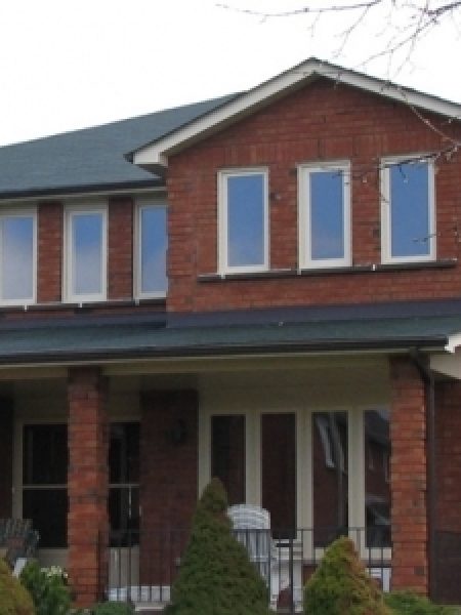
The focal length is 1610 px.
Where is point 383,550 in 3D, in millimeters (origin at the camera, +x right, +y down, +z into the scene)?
(1811, 2877, 19031)

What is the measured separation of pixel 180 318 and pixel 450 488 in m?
3.95

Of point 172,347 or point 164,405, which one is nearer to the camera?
point 172,347

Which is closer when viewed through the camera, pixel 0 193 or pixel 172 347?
pixel 172 347

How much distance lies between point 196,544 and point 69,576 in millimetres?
2596

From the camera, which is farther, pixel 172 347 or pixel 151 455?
pixel 151 455

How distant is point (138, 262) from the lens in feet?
72.3

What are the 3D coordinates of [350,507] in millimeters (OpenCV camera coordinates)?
(1470, 2446, 19656)

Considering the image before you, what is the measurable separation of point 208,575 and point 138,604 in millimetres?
2305

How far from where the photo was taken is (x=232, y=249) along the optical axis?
20.3m

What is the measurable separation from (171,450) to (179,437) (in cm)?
25

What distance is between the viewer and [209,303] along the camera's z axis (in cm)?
2020

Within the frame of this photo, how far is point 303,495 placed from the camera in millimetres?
19859

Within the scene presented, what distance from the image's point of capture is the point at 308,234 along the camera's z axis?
65.6 ft

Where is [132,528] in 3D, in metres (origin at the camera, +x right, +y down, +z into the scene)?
(-1.30, 2.93, 21.34)

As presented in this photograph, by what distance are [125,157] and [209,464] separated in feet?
13.3

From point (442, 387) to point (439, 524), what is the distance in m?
1.64

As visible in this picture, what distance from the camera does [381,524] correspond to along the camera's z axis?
771 inches

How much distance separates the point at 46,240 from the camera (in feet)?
73.3

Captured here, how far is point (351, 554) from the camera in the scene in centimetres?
1489

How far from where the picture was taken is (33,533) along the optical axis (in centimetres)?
2036
